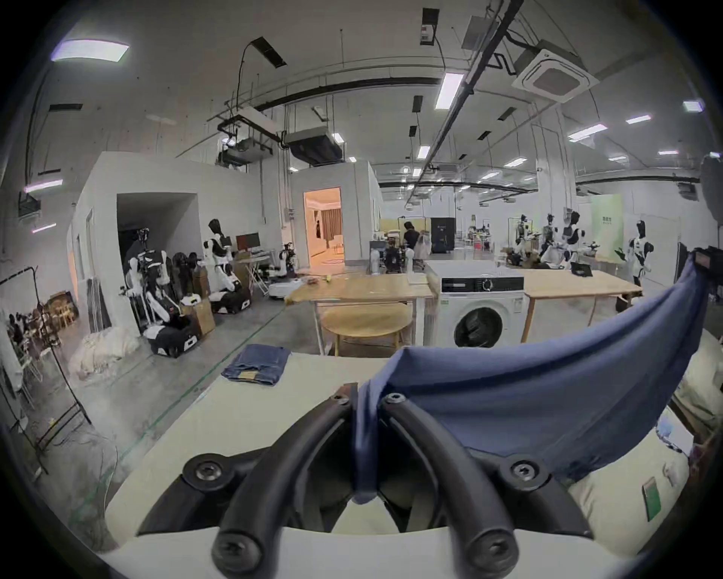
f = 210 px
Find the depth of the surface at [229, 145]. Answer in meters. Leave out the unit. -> 3.726
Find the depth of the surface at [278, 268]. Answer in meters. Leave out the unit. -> 3.564
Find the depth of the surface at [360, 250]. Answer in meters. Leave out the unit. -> 6.136
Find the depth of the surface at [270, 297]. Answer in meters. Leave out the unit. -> 3.865
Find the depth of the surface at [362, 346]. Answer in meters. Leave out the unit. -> 2.077
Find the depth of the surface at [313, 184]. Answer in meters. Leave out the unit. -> 5.714
